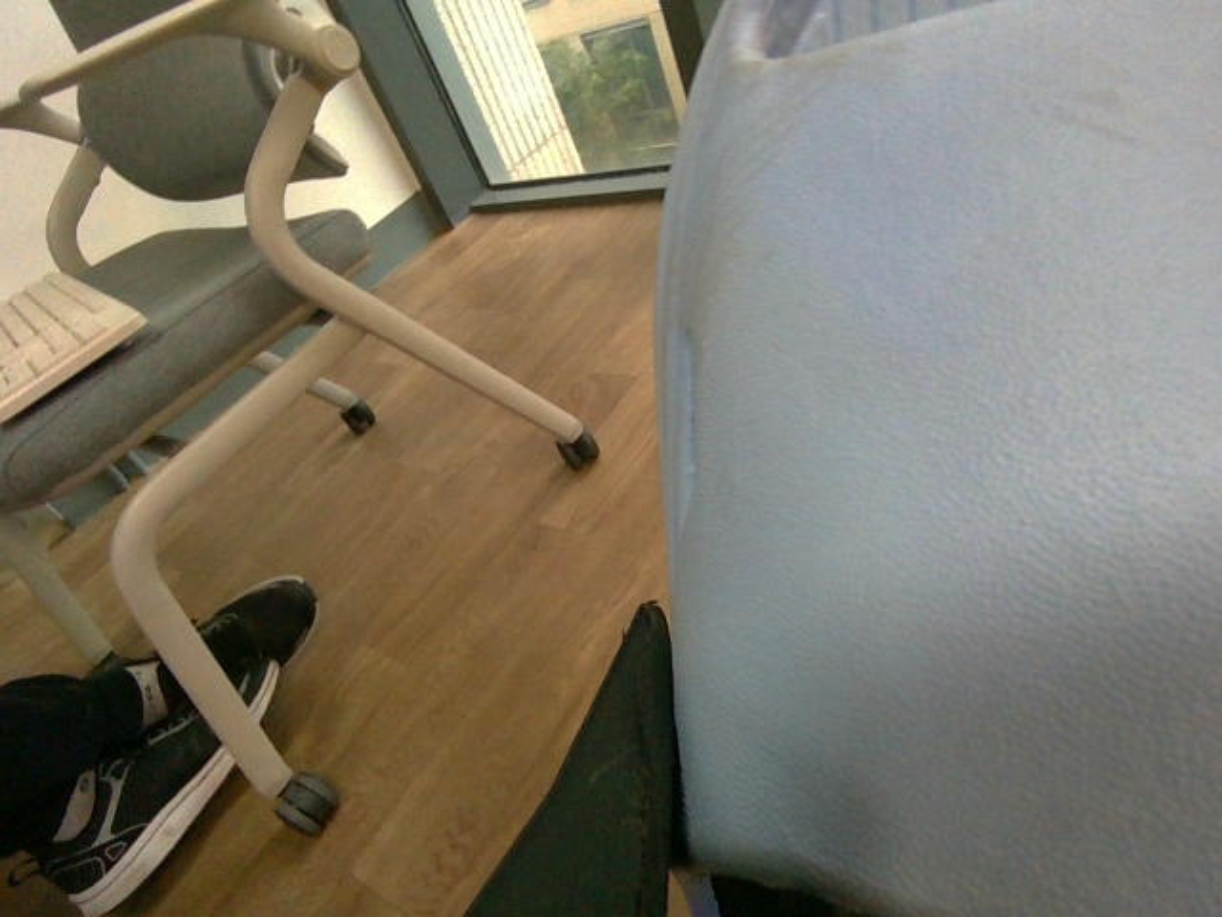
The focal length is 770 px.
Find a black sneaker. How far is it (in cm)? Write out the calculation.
Location: (155, 788)
Endpoints: (95, 774), (177, 843)
Apparent span = √((177 - 95)² + (843 - 774)²) = 107 px
True span ≈ 10.2 cm
Depth = focal length · true span / apparent span = 770 · 10.2 / 107 = 73.4 cm
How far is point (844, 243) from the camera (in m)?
0.066
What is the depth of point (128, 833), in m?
0.711
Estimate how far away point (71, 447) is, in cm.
61.0
